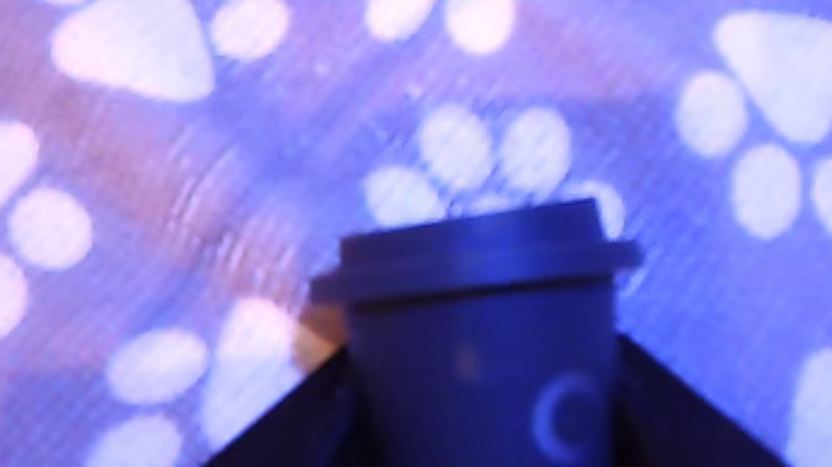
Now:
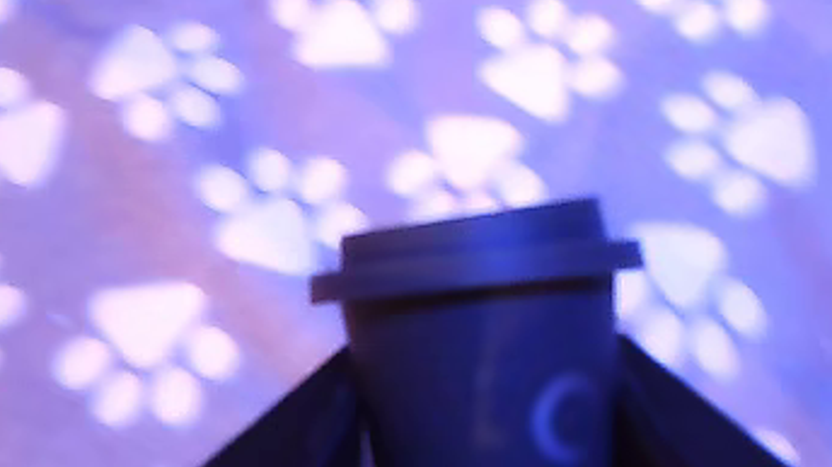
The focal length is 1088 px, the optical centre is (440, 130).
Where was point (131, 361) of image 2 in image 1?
out of view
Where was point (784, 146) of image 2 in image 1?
out of view
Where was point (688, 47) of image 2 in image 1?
out of view
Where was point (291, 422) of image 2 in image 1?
on the gripper
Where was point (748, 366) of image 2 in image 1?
out of view
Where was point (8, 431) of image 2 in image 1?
out of view
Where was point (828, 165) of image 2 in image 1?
out of view
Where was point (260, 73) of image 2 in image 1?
out of view
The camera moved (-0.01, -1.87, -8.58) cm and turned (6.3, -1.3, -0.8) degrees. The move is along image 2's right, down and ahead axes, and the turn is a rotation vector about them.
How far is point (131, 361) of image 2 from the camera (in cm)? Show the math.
Match in image 1: out of view, so can't triangulate
Estimated depth: about 22.1 cm
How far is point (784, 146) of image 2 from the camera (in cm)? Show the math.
Match in image 1: out of view, so can't triangulate
Estimated depth: about 24.0 cm
